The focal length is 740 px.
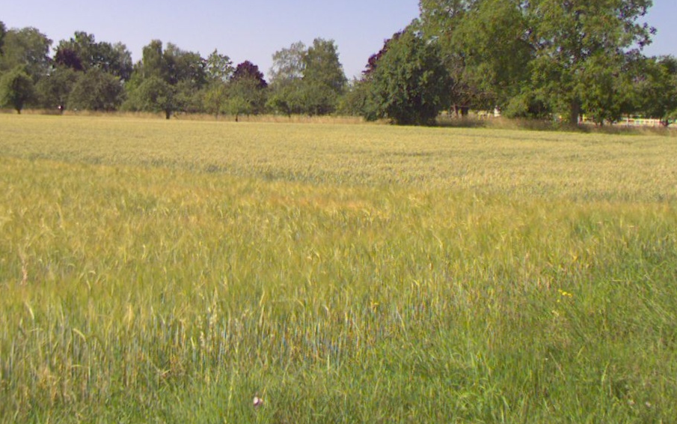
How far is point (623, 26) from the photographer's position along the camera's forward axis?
5902 centimetres

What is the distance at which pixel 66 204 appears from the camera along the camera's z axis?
10.8 meters

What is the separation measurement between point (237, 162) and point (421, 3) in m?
65.7

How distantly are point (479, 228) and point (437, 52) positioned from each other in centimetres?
5862

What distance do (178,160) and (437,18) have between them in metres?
62.4

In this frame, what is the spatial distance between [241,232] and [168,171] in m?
9.18

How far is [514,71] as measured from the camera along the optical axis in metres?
62.9

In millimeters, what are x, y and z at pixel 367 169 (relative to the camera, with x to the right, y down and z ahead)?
(641, -984, 18165)

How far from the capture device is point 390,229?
8.93 m

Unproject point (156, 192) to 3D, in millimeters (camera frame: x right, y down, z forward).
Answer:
(-3164, -294, 12759)

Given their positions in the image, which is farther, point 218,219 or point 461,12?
point 461,12

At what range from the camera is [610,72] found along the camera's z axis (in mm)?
59315

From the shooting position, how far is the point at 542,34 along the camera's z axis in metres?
66.8

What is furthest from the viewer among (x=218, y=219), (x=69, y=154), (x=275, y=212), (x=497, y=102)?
(x=497, y=102)

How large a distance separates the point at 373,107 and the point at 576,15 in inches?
653

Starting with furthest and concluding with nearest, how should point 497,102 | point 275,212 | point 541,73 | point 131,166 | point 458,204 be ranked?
point 497,102 → point 541,73 → point 131,166 → point 458,204 → point 275,212

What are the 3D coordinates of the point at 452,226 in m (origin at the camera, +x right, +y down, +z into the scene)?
(1.28, 0.14, 9.14)

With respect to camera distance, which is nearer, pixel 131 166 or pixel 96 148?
pixel 131 166

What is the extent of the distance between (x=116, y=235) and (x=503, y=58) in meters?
61.0

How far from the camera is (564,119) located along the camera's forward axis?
59857 mm

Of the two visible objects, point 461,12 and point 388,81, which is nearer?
point 388,81

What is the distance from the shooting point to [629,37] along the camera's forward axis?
5824 centimetres

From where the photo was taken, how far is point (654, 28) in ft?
198
